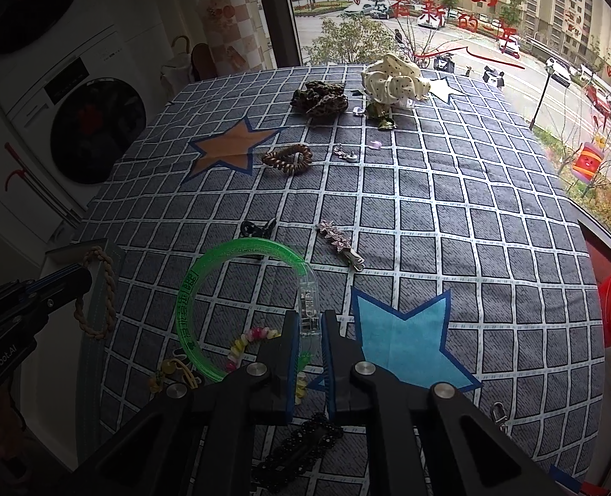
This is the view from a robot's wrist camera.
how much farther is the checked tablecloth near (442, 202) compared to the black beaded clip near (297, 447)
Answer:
9.8 cm farther.
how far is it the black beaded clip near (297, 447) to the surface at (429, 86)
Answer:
Somewhere around 42.1 cm.
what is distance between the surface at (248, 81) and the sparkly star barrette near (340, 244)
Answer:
approx 47.2 cm
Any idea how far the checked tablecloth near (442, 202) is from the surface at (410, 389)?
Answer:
About 23.1 cm apart.
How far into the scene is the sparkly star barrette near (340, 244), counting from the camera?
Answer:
About 22.6 cm from the camera.
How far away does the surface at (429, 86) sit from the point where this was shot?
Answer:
The camera is 27.3 cm from the surface at (429, 86).
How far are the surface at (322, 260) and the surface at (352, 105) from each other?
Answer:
Somewhere around 27.5 cm.
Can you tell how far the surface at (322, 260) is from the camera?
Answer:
The depth is 22.9 cm.
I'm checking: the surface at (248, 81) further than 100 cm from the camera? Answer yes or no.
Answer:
no
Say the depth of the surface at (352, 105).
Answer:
It's 35.9 cm away.
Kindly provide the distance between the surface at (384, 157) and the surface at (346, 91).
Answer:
About 20.1 cm.
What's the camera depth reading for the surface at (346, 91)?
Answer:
It's 39.1 cm away.
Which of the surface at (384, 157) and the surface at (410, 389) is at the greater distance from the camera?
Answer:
The farther one is the surface at (384, 157).
